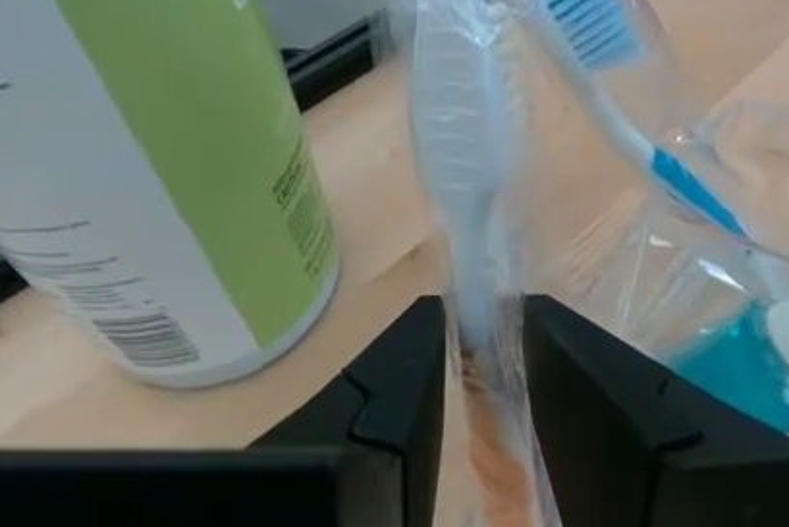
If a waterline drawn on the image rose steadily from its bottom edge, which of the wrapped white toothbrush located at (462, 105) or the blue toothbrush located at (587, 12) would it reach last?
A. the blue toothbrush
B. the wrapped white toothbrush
A
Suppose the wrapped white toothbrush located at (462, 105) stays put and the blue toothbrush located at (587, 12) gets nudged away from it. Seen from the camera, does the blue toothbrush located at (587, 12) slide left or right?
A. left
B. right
B
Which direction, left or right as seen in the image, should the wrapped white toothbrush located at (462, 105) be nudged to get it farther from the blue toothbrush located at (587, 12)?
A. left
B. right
A
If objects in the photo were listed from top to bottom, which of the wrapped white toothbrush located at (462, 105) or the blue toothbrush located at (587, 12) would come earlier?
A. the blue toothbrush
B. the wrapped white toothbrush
A
